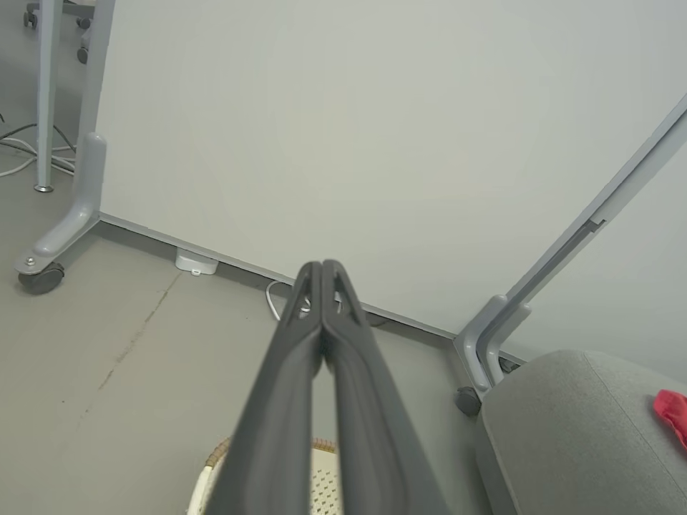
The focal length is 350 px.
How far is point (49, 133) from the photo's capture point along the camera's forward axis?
74.7 cm

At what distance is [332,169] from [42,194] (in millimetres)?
704

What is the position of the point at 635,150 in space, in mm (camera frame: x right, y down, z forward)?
(584, -214, 692)

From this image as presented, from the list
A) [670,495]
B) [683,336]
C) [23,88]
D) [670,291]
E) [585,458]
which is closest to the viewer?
[670,495]

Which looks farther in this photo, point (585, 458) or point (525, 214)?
point (525, 214)

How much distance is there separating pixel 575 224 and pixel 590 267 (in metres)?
0.14

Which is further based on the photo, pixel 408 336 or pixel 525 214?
pixel 408 336

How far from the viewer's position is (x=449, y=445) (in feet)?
2.50

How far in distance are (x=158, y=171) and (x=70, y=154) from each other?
542mm

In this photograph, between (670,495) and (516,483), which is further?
(516,483)

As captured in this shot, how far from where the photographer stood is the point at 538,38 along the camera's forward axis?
1.889 ft

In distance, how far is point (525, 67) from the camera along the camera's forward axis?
0.60 meters

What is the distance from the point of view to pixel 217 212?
72.9 cm

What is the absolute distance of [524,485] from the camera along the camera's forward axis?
0.56 meters

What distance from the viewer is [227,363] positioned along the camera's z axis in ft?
2.20

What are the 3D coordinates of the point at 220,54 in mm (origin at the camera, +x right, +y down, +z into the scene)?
(-206, -343, 566)

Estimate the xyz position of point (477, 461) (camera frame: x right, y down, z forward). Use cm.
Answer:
(26.6, 40.4, 70.0)

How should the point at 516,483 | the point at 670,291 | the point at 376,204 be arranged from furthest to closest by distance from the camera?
1. the point at 670,291
2. the point at 376,204
3. the point at 516,483

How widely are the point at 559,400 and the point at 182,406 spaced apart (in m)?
0.61

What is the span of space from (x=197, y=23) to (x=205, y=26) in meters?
0.01

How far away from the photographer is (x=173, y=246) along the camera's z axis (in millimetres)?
851

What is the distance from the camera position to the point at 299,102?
615mm

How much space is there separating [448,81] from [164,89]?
0.50 m
